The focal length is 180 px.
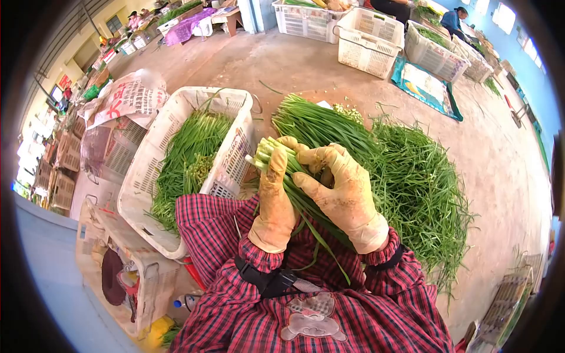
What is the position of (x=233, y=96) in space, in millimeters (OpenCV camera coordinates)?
(-233, -322, 672)

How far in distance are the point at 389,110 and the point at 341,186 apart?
42.48 inches

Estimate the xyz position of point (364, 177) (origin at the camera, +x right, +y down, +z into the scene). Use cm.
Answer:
(9.5, 0.4, 21.8)

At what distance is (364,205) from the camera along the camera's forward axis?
0.214m

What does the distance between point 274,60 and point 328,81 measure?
19.46 inches

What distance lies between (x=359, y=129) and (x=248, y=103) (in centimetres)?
41.9

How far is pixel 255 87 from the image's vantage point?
115.1 cm

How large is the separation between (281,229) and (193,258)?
27.4cm

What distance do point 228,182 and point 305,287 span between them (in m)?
0.488

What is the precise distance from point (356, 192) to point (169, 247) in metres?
0.606

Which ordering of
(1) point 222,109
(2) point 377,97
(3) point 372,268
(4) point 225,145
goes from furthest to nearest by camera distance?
(2) point 377,97 > (1) point 222,109 > (4) point 225,145 > (3) point 372,268

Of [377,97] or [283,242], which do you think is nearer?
[283,242]

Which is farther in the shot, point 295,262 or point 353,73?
point 353,73

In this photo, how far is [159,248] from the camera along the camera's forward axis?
446 millimetres

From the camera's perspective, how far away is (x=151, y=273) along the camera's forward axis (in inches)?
18.46

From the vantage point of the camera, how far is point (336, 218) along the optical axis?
0.733 ft

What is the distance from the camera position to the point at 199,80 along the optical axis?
122.2cm

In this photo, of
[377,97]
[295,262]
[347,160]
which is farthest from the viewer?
[377,97]

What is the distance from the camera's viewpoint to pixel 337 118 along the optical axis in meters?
0.607

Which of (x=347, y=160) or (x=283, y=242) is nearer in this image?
(x=347, y=160)

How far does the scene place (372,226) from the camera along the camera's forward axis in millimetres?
214

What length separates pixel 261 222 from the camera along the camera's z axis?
0.256 metres

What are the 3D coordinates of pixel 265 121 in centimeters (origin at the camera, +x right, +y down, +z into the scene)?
(-9.7, -21.1, 70.2)
